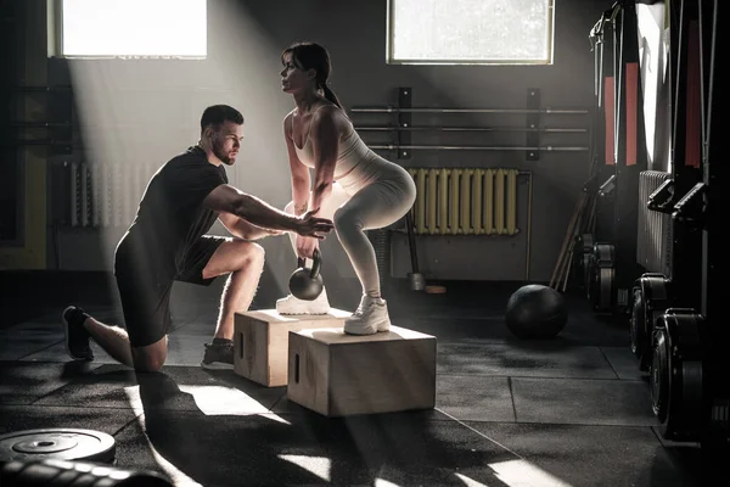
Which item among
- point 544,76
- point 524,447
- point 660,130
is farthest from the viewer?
point 544,76

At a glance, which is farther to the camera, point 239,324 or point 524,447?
point 239,324

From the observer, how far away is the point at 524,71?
749cm

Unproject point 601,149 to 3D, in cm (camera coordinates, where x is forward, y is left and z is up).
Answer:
(694, -170, 68)

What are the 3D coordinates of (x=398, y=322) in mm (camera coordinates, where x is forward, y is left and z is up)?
(5594, -193, -454)

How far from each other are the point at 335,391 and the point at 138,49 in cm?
533

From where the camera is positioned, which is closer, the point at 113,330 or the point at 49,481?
the point at 49,481

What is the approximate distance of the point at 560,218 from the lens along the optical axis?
298 inches

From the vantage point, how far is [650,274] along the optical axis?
13.2 feet

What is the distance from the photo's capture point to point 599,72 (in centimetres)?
703

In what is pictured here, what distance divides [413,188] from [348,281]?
12.9 ft

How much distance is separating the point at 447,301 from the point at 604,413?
10.3ft

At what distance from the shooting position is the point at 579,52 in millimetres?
7453

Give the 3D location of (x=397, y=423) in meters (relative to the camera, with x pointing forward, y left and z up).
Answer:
(3.25, -0.11, -0.60)

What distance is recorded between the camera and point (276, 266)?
760 centimetres

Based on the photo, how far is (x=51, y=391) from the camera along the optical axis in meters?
3.69

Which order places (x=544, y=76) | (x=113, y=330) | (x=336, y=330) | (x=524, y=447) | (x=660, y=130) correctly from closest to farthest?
1. (x=524, y=447)
2. (x=336, y=330)
3. (x=113, y=330)
4. (x=660, y=130)
5. (x=544, y=76)

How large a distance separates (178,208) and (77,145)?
4.35 m

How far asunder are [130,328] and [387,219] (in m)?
1.25

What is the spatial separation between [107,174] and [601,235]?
390cm

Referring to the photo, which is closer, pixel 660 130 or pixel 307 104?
pixel 307 104

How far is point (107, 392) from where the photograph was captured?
3.68 meters

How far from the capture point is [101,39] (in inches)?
311
